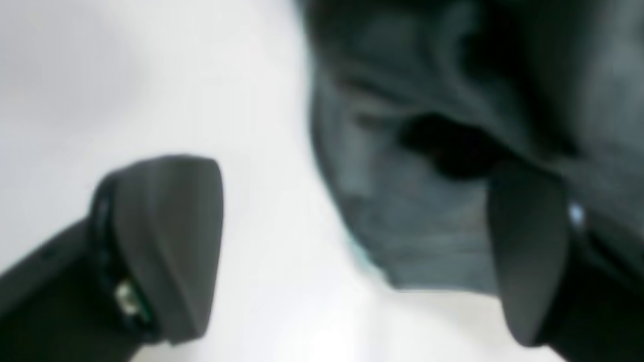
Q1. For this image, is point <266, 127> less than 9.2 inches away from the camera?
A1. yes

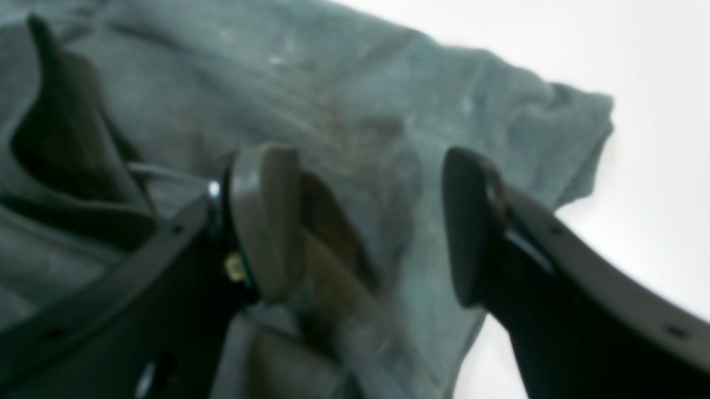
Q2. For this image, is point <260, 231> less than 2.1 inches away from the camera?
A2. no

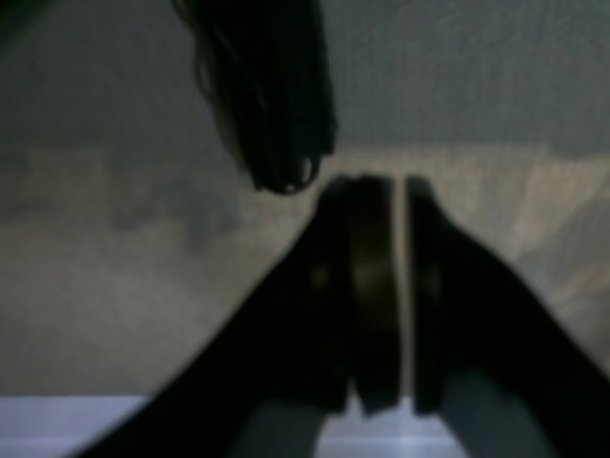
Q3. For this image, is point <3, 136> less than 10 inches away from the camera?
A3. no

